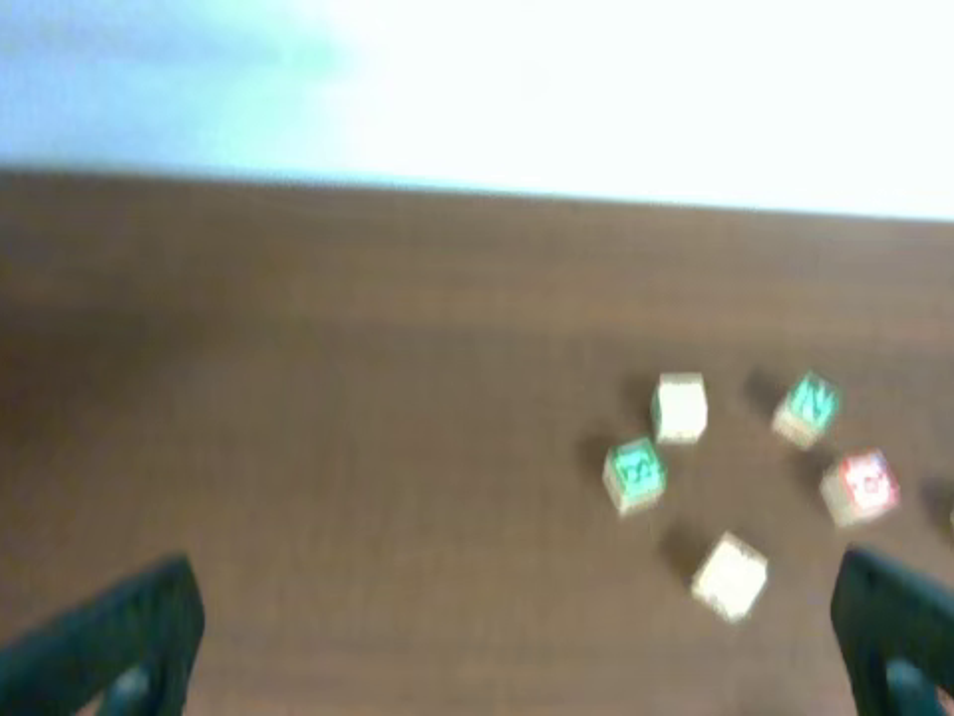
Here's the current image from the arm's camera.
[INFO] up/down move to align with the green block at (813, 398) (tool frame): 15 centimeters down
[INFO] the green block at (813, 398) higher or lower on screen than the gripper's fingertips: higher
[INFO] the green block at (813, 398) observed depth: 46 centimeters
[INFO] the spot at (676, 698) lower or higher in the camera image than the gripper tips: lower
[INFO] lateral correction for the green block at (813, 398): 21 centimeters to the right
